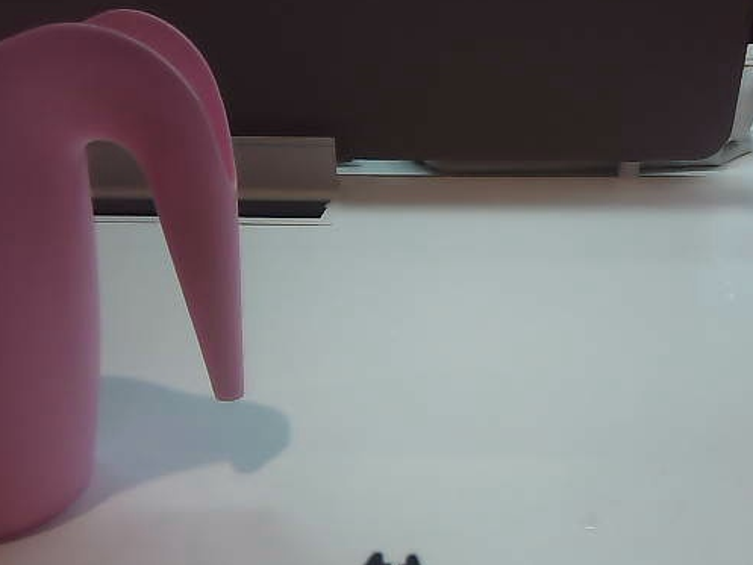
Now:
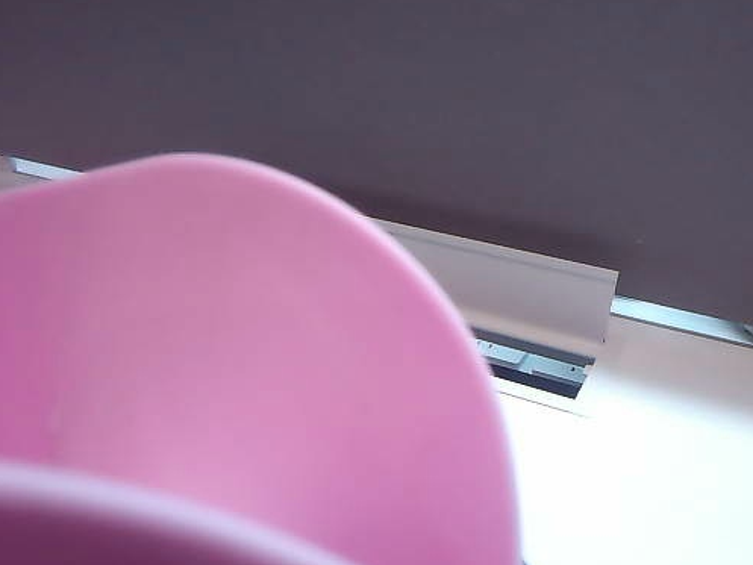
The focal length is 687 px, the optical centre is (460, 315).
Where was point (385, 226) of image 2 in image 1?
hidden
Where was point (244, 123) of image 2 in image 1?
hidden
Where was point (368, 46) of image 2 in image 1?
out of view
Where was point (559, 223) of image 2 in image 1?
[286, 112]
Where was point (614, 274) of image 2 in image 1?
[332, 140]
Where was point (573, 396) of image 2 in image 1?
[318, 217]
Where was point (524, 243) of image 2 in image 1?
[265, 132]
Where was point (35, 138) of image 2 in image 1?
out of view
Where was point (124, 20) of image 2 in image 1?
out of view
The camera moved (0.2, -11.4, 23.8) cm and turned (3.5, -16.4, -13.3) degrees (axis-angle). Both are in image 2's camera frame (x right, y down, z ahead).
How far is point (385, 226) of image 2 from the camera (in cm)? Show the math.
Same point in image 1: hidden, so can't triangulate
Depth by eye ~ 57.8 cm
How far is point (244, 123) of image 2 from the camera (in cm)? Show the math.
Same point in image 1: hidden, so can't triangulate
Depth by eye ~ 61.3 cm
